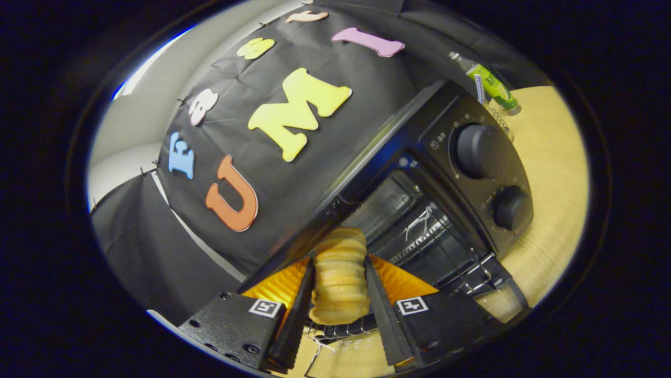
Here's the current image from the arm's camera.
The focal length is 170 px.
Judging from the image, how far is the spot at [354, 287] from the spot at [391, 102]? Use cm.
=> 51.8 cm.
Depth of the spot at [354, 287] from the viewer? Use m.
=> 0.110 m.
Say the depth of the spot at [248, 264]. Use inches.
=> 26.7 in.
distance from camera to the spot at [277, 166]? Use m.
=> 0.550 m.
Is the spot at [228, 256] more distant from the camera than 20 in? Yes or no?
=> Yes.
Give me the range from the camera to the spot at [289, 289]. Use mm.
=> 90 mm.
